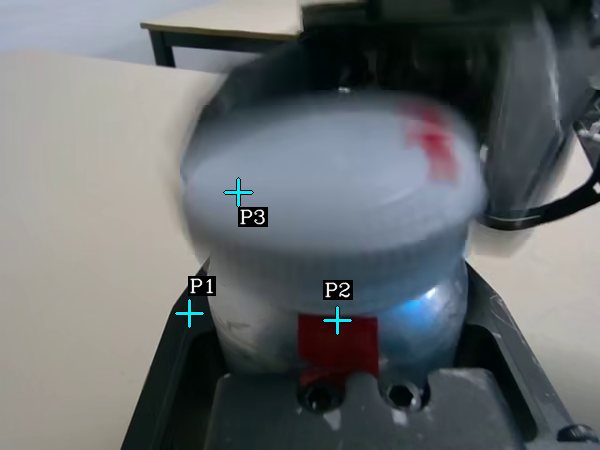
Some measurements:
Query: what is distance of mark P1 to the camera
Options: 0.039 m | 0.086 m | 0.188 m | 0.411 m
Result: 0.086 m
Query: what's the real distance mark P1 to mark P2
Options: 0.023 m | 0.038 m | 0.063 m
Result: 0.038 m
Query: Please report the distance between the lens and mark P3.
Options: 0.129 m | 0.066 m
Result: 0.066 m
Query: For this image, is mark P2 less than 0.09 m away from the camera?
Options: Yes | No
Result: Yes
